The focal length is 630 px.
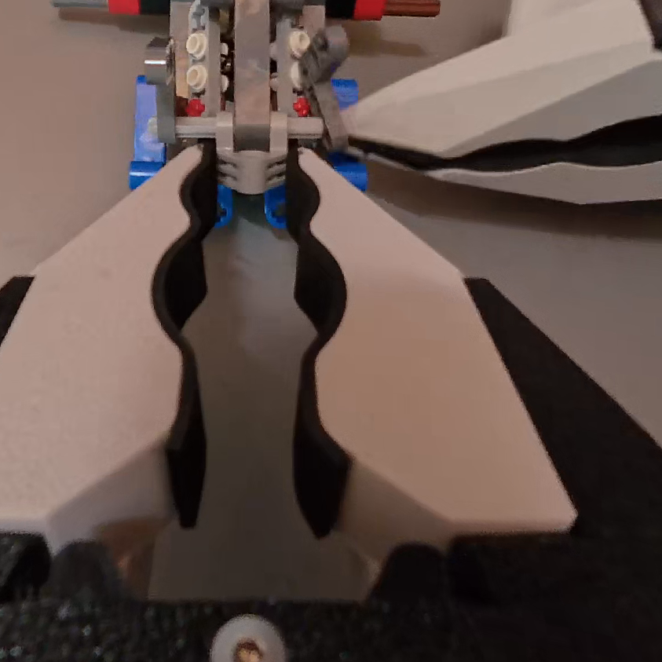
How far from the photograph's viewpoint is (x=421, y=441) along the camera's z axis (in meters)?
0.077

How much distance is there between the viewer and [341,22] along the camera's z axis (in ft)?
0.587

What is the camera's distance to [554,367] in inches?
3.47

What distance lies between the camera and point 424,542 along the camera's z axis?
0.070 metres

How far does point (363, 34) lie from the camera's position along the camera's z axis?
7.19 inches

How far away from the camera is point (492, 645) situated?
58 mm
